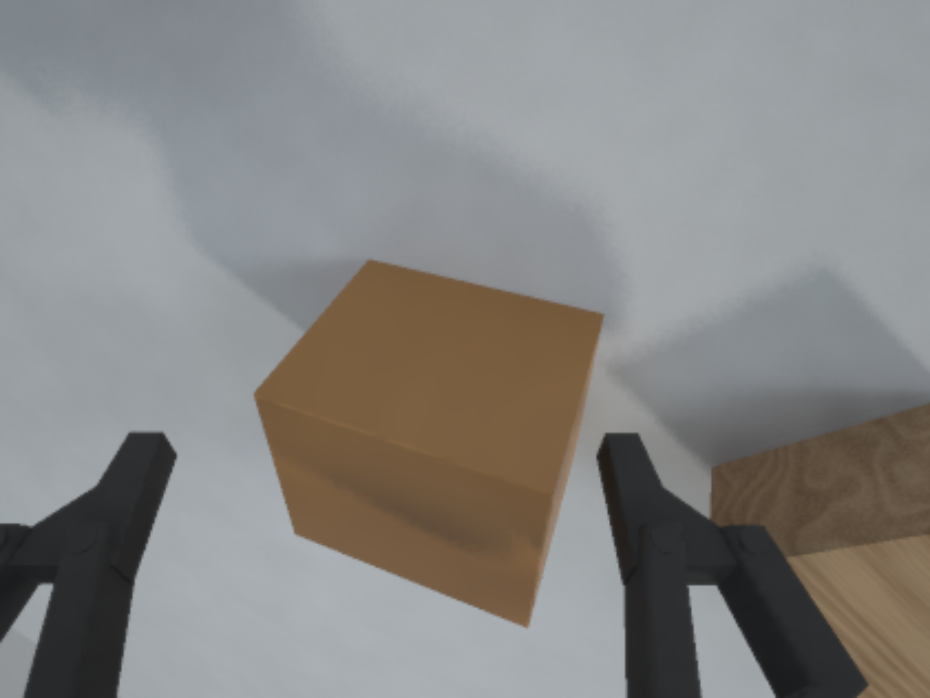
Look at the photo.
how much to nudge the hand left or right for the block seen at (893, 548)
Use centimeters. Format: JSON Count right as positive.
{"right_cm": 8.6}
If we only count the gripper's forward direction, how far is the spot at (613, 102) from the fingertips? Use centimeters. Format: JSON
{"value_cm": 3.1}
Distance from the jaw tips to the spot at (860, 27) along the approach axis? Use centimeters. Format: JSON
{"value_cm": 2.1}
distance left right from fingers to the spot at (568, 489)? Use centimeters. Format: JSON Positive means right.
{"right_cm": 4.6}
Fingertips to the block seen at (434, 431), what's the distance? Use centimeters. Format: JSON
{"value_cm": 2.3}
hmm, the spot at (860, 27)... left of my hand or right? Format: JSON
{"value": "right"}
